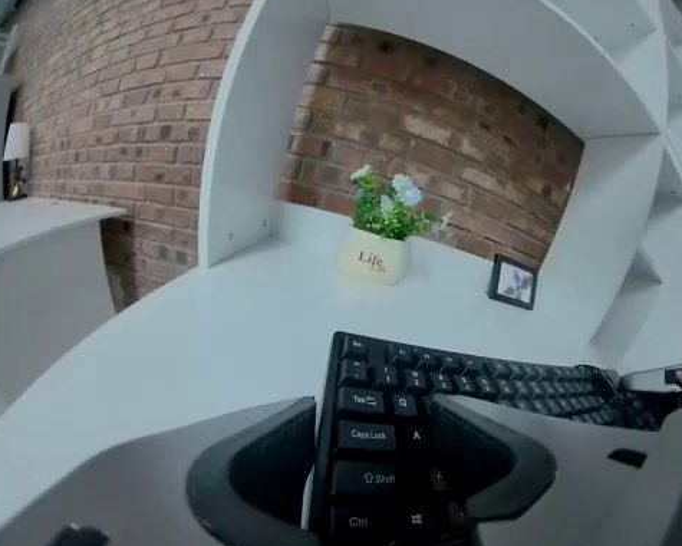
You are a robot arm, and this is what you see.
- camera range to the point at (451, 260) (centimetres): 46.9
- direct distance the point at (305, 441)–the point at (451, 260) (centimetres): 48.5
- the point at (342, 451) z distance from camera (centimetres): 8.3
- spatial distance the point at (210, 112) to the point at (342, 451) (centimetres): 71.4
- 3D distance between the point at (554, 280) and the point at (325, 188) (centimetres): 62.2
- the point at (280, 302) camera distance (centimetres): 24.5
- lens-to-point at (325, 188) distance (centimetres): 51.3
